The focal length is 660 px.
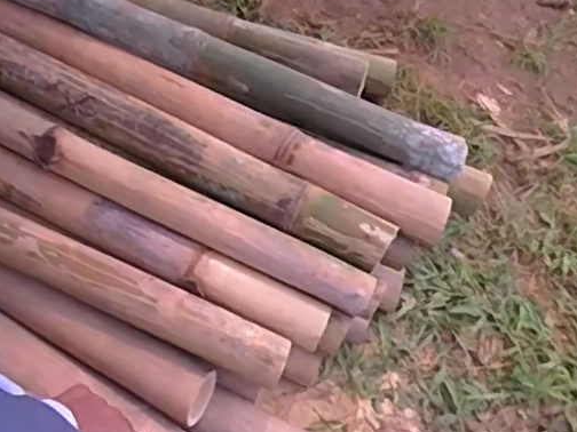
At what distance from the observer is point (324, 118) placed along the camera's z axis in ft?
2.83

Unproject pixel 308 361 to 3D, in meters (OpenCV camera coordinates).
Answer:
(0.023, 0.180, 0.847)

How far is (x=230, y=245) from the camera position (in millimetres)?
771

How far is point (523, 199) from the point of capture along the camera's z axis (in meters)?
1.17

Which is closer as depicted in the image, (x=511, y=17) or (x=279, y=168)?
(x=279, y=168)

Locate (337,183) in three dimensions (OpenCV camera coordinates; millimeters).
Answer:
(58, -40, 806)

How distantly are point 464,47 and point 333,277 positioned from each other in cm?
79.3

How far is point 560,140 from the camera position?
1.26m

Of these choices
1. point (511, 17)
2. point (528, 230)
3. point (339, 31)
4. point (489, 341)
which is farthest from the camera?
point (511, 17)

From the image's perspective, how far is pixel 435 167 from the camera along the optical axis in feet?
2.88

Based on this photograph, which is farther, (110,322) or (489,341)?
(489,341)

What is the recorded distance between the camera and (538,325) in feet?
3.35

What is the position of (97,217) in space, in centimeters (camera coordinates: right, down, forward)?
(-22.7, 0.2, 76.7)

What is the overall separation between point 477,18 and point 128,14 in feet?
2.94

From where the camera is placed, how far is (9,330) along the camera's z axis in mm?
749

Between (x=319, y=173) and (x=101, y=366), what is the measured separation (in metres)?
0.34

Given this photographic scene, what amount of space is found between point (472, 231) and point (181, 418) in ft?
1.94

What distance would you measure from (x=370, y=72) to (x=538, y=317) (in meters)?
0.49

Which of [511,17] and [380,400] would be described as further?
[511,17]

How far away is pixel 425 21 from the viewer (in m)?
1.35

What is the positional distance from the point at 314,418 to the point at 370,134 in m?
0.37

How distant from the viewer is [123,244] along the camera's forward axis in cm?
77.2

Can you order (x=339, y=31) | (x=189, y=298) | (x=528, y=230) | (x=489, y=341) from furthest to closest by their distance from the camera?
1. (x=339, y=31)
2. (x=528, y=230)
3. (x=489, y=341)
4. (x=189, y=298)
